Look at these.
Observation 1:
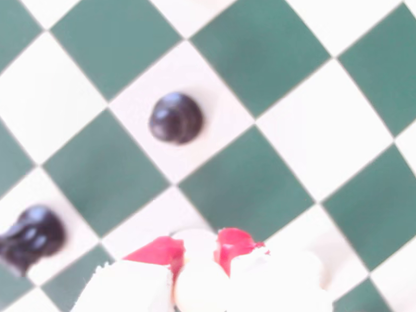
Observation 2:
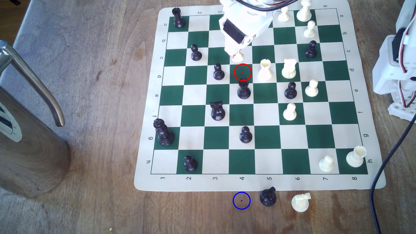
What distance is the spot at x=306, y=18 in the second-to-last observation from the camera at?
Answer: Roughly 166 millimetres.
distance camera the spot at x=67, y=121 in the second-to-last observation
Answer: Somewhere near 178 millimetres.
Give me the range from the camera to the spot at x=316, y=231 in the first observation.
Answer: 178 millimetres from the camera.
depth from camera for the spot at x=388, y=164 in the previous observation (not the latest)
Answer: Estimated at 172 millimetres.
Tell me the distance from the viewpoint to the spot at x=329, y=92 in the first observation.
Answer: It's roughly 170 millimetres from the lens.
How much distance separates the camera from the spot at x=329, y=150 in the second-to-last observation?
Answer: Its depth is about 173 millimetres.
